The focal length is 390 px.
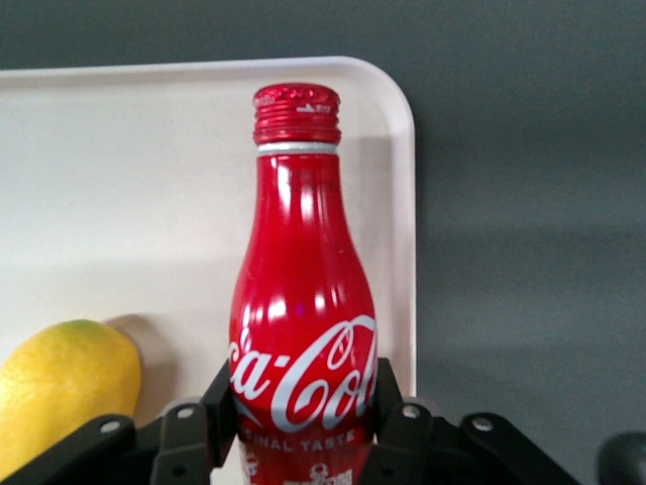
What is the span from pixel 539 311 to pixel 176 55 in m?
0.219

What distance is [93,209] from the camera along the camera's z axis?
0.647 feet

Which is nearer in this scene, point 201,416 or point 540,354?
point 201,416

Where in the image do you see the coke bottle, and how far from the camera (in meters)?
(304, 333), 0.108 meters

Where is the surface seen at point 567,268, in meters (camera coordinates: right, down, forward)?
(0.116, 0.012, 0.187)

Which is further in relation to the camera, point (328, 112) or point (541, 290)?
point (541, 290)

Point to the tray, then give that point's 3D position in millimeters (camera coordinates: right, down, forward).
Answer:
(151, 162), at (-88, -41, 194)

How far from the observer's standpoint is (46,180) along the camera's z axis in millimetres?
198

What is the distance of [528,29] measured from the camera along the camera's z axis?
0.602 ft

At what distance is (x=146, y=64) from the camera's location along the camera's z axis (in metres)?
0.192

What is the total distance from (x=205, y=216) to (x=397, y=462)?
15.0 centimetres

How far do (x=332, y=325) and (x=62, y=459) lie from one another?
71 mm

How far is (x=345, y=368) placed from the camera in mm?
112

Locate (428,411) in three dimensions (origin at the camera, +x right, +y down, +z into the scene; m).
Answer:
(0.027, 0.046, 0.105)

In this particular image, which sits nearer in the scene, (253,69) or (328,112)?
(328,112)

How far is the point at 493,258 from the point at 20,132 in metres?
0.246

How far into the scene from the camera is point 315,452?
0.369ft

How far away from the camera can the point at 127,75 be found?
0.189m

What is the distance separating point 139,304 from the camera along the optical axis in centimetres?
19.8
